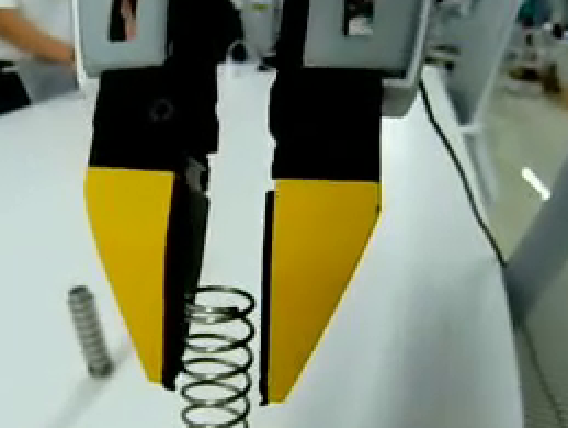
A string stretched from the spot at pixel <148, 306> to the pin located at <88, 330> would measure 170 mm.
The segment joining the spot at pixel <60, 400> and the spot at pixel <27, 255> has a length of 201 mm.
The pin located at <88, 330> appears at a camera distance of 232 mm.
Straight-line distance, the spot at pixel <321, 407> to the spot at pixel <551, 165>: 2811 mm.
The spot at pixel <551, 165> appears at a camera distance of 2492 mm.
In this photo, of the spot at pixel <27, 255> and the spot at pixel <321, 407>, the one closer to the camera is the spot at pixel <321, 407>.
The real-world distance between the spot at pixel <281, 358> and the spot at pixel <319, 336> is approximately 8 mm.
